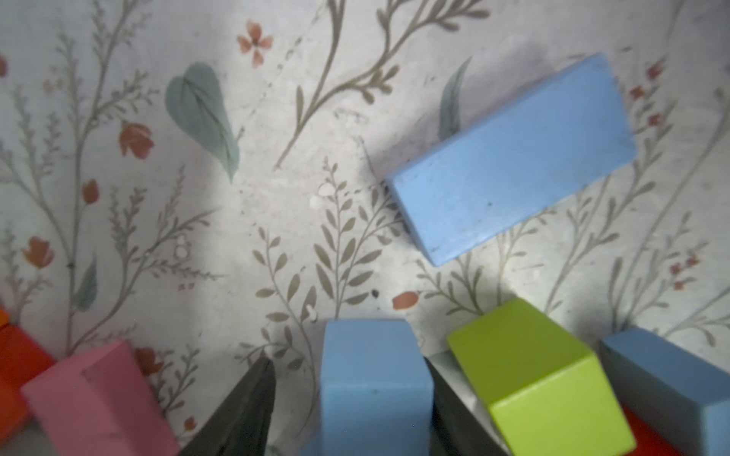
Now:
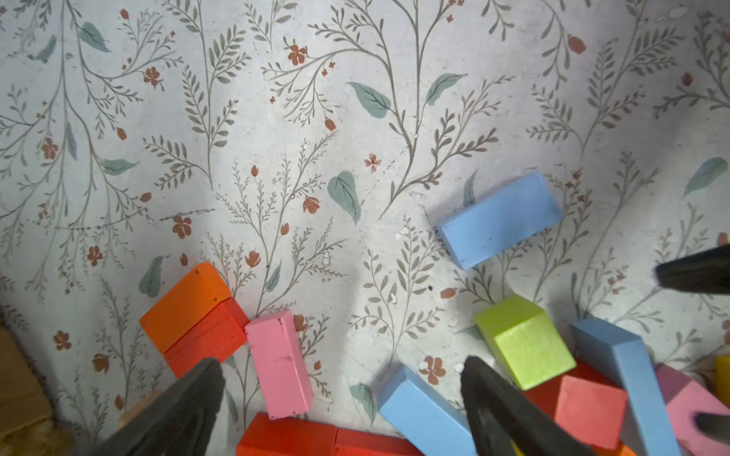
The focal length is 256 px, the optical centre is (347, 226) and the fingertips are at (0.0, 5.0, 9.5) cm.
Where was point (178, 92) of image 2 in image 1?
out of view
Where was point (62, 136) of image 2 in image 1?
out of view
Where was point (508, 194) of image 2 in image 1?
[526, 113]
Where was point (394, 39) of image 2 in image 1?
out of view
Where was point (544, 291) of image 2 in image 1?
[566, 290]
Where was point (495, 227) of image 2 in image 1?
[500, 183]
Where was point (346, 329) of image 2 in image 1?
[233, 366]
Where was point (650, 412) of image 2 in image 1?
out of view
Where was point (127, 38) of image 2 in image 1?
out of view
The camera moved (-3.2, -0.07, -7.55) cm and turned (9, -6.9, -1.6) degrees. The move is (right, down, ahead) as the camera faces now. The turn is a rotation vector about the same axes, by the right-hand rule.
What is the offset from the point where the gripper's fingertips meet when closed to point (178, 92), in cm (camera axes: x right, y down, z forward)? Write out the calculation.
Match in image 1: out of view, so can't triangulate
Depth ≈ 17.6 cm
Right of the camera ≈ -11.6 cm
Down from the camera ≈ -8.6 cm
From the fingertips = (right, down, depth) - fingertips = (-11.6, -8.6, 17.6) - (0.0, 5.0, 9.5) = (-11.6, -13.6, 8.1) cm
Between the fingers? no
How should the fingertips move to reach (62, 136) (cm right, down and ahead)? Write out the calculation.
Match in image 1: out of view, so can't triangulate
Depth ≈ 19.2 cm
Right of the camera ≈ -21.5 cm
Down from the camera ≈ -6.4 cm
From the fingertips = (right, down, depth) - fingertips = (-21.5, -6.4, 19.2) - (0.0, 5.0, 9.5) = (-21.5, -11.4, 9.7) cm
Between the fingers? no
